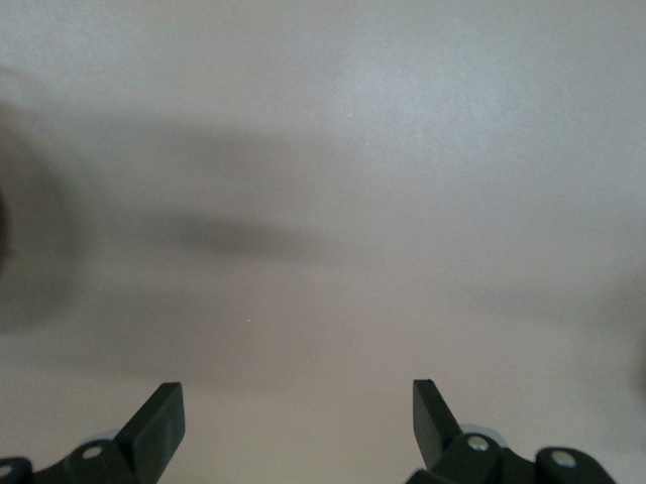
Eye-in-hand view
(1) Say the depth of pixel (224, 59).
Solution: That's 34.8 centimetres.
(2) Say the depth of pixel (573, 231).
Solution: That's 39.6 centimetres.
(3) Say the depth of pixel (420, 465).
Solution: That's 49.5 centimetres.
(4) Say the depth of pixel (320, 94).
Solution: That's 35.7 centimetres.
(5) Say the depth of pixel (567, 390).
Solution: That's 45.9 centimetres.
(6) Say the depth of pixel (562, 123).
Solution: That's 36.3 centimetres.
